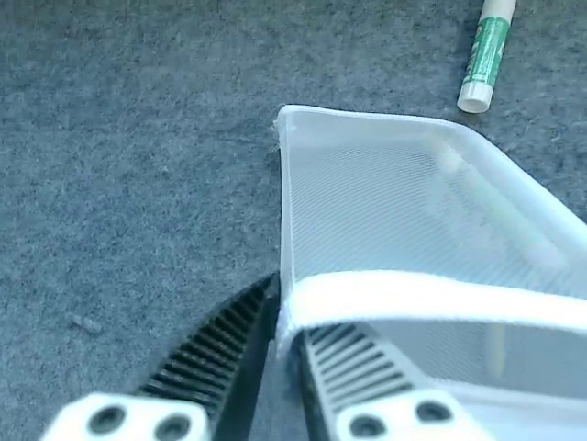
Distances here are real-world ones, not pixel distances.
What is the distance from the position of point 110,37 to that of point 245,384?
0.34 m

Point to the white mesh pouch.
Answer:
(385, 201)

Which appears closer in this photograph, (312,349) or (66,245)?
(312,349)

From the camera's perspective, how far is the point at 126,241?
306mm

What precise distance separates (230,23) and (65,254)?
0.710 ft

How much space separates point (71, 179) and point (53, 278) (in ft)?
0.25

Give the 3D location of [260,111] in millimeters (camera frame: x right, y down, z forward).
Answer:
(-25, -81, 306)

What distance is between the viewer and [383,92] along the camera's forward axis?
0.960 ft

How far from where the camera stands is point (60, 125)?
0.33m

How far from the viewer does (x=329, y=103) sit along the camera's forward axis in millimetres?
298

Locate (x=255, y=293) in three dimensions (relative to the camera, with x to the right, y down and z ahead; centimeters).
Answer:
(-1.2, 2.1, 12.2)

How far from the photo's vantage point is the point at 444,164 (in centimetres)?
24.3

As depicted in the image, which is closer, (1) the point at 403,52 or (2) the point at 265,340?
(2) the point at 265,340

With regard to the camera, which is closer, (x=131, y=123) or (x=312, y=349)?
(x=312, y=349)

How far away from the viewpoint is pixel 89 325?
29.9 cm

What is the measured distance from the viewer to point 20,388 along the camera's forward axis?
29.8cm

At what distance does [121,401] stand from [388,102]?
0.26m

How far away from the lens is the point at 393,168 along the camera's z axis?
239 mm
